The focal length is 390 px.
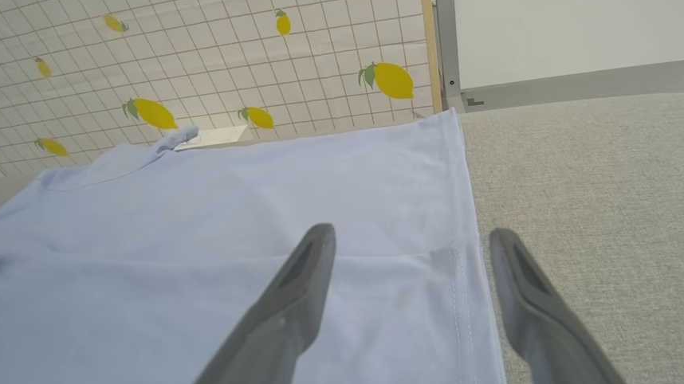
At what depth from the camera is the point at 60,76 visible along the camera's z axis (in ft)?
3.27

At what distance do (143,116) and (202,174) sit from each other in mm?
749

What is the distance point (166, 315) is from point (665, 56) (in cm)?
119.2

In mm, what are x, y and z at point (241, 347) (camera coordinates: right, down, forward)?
(-17, 28, 72)

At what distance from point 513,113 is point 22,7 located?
1031 millimetres

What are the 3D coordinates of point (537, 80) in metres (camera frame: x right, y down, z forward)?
(0.521, -0.300, 0.995)

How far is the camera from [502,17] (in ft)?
2.98

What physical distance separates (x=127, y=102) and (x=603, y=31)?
1.16 meters

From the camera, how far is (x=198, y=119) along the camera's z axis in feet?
3.32

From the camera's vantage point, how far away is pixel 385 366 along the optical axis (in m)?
0.20

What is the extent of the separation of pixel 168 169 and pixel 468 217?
0.30 m

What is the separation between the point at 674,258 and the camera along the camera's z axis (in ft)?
0.66

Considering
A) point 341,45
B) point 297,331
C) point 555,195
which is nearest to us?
point 297,331

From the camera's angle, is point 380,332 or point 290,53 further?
point 290,53

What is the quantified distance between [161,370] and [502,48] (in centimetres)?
99.2

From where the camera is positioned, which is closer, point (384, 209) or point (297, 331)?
point (297, 331)

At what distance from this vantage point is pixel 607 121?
32.8 centimetres

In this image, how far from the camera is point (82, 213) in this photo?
39.4 centimetres

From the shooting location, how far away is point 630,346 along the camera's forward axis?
170 mm

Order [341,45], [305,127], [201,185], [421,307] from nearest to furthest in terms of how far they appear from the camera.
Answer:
[421,307] → [201,185] → [341,45] → [305,127]

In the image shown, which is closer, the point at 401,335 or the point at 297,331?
the point at 297,331

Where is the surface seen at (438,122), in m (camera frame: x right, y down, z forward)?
(0.092, -0.067, 0.370)

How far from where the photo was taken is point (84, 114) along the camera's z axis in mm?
1060
